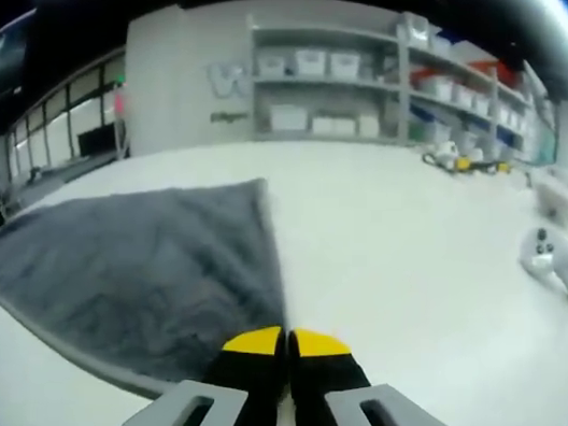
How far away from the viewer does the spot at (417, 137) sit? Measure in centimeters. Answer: That's 241.4 cm.
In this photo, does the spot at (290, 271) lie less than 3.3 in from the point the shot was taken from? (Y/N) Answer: N
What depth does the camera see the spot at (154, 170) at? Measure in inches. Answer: It's about 23.4 in away.
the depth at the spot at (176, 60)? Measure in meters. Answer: The depth is 2.136 m.
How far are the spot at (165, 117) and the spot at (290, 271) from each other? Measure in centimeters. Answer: Roughly 296.0 cm.
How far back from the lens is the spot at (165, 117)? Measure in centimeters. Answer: Depth: 241.1 cm.
